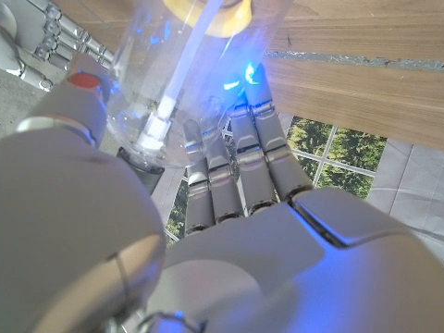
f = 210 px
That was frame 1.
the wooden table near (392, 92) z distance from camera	34 cm
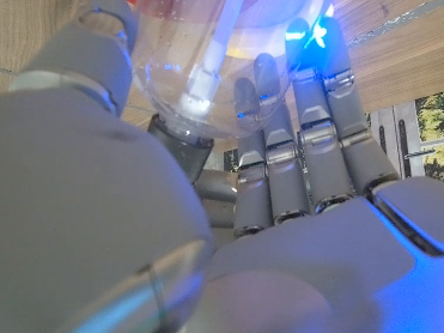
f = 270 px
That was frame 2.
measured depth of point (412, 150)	49 cm
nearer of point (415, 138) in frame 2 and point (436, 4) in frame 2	point (436, 4) in frame 2
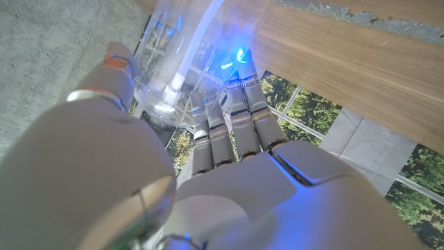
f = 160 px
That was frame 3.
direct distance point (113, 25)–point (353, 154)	104 cm
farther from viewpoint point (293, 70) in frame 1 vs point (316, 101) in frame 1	point (316, 101) in frame 1
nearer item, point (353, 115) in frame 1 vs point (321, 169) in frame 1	point (353, 115) in frame 1
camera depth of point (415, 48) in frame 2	35 cm
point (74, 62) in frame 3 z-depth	69 cm
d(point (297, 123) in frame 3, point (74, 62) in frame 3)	94 cm
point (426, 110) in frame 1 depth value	35 cm
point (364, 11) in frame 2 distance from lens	30 cm
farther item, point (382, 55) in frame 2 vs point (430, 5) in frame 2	point (382, 55) in frame 2
